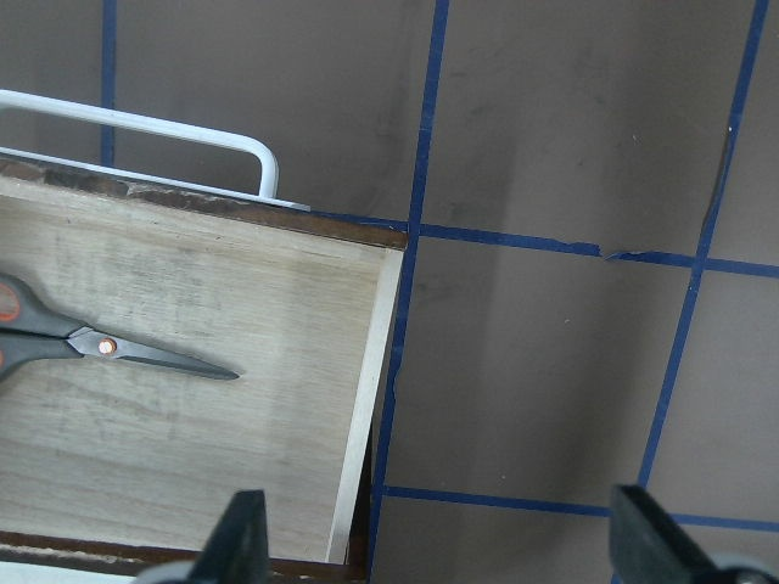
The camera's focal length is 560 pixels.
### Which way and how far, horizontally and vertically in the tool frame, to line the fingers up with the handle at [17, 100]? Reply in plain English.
In the gripper's frame, pointing the fingers straight at the handle at [17, 100] calls for a shift of 8.3 inches to the left and 5.8 inches up.

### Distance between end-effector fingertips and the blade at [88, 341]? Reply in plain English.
Straight-line range from the fingertips to the blade at [88, 341]: 10.6 inches.

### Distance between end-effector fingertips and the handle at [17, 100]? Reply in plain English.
Straight-line range from the fingertips to the handle at [17, 100]: 11.8 inches.

